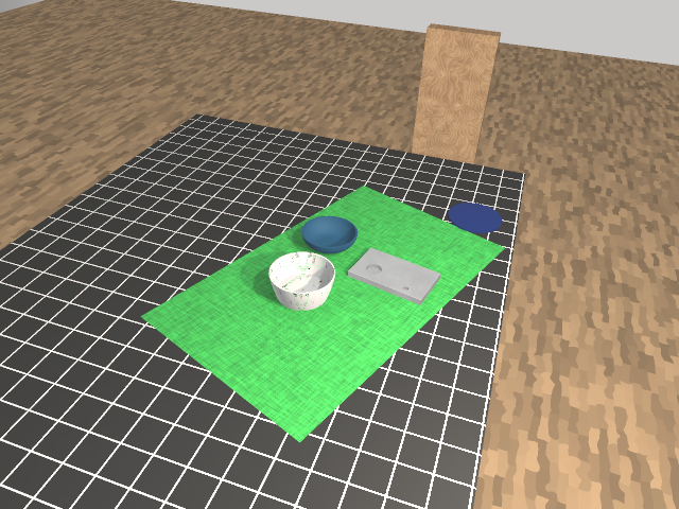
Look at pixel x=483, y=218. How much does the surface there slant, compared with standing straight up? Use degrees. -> 90°.
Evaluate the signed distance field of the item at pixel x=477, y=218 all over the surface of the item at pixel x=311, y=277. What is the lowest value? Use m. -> 0.299 m.
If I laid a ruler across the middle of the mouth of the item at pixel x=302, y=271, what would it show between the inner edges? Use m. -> 0.098 m.
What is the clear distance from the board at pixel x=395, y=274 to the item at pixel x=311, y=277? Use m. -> 0.041 m.
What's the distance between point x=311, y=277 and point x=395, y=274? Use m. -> 0.138 m.
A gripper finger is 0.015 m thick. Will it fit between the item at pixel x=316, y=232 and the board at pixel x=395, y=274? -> Yes.
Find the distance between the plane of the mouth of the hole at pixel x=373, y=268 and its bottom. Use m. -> 0.007 m.
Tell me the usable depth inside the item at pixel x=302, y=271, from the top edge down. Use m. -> 0.037 m.
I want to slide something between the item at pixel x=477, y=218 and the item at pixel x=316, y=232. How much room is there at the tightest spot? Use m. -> 0.200 m.
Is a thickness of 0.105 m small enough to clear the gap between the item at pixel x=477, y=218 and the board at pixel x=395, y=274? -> Yes.
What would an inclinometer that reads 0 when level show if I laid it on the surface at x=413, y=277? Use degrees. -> 0°.
